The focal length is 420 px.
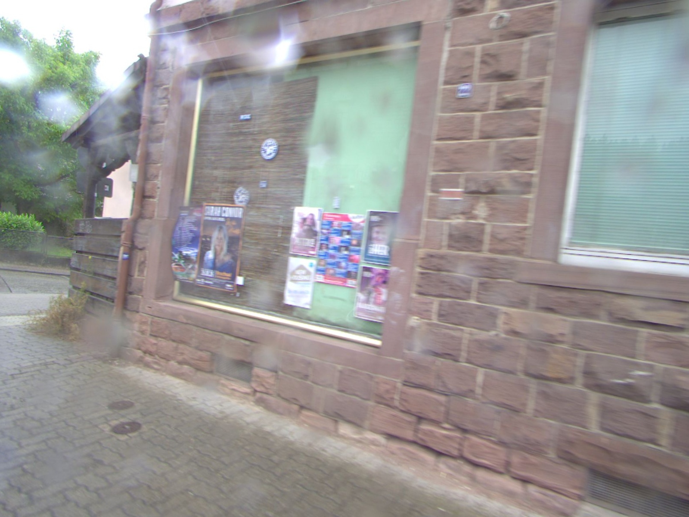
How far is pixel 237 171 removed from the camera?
14.3 feet

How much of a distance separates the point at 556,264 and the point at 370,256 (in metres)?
1.39

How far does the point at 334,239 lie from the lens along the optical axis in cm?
370

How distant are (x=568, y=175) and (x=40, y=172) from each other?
30597 mm

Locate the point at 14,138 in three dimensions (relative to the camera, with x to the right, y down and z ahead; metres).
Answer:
(-16.51, -5.74, 21.29)

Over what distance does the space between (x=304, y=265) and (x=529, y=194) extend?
1.96 m

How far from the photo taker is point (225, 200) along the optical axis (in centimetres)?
440

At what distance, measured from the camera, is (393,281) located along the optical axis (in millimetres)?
3173

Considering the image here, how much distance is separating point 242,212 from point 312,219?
857mm

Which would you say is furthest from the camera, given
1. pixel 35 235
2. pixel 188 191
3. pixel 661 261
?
pixel 35 235

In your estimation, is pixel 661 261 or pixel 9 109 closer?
pixel 661 261

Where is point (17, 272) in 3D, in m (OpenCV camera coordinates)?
(-11.93, 0.51, 15.40)

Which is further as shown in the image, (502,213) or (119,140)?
(119,140)

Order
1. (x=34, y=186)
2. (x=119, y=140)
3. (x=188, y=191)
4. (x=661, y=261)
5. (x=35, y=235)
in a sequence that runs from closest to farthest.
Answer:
(x=661, y=261)
(x=188, y=191)
(x=119, y=140)
(x=35, y=235)
(x=34, y=186)

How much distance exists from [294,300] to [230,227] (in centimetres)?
107

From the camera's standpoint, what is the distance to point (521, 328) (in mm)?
2678

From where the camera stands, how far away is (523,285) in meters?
2.72

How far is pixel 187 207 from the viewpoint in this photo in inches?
179

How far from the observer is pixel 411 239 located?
316 cm

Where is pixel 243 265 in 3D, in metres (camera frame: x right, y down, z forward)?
(-1.01, 0.07, 4.25)

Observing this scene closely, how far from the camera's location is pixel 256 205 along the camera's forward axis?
4198 mm

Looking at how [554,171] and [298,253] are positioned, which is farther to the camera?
[298,253]

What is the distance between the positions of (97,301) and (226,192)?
2502 millimetres
